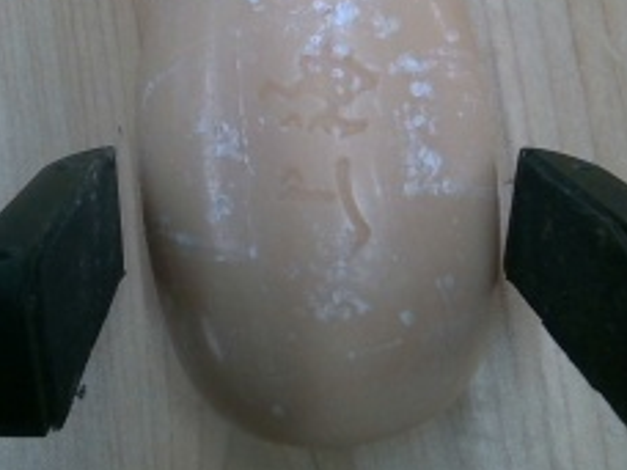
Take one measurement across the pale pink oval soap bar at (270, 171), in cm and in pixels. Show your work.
Real size ~ 4.8 cm
Edges: (141, 171), (493, 171)
Apparent size = 493 - 141 = 352 px
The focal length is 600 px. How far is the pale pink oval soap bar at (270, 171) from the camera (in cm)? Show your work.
Distance from the camera = focal length * real size / apparent size = 600 * 4.8 / 352 = 8.2 cm
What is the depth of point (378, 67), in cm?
7.7
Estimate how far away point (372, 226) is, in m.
0.075
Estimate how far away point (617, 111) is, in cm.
11.5
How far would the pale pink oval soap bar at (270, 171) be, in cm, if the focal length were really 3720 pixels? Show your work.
Distance from the camera = focal length * real size / apparent size = 3720 * 4.8 / 352 = 50.7 cm
